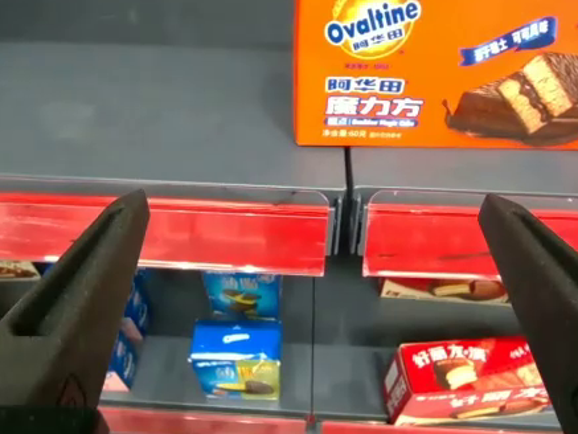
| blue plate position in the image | No blue plate in this image. |
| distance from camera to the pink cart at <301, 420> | No pink cart in this image. |
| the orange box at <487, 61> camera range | 0.206 m. |
